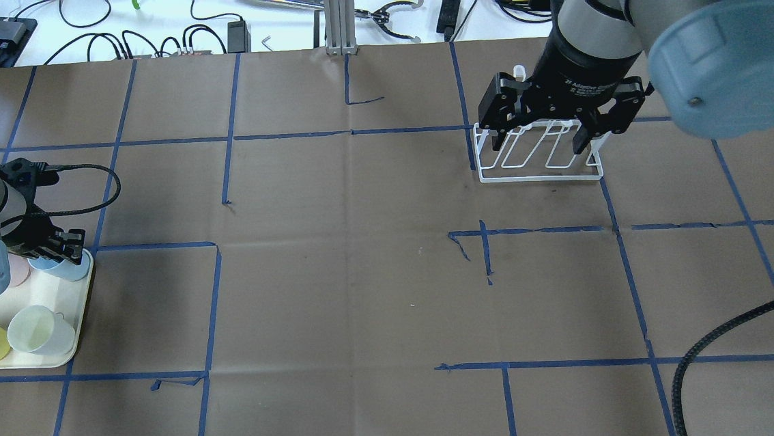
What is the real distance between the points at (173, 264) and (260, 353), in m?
0.242
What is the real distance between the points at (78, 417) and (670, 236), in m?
1.060
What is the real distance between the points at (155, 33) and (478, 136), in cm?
87.7
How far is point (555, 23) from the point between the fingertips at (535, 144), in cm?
17.6
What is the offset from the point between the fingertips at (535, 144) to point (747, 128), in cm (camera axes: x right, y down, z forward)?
0.3, 5.2, -28.6
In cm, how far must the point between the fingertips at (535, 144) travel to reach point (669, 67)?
29.8
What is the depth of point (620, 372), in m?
0.763
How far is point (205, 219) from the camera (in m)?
0.916
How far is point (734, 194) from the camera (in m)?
0.876
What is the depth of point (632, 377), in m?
0.759
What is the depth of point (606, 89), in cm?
41.9
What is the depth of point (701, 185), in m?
0.896
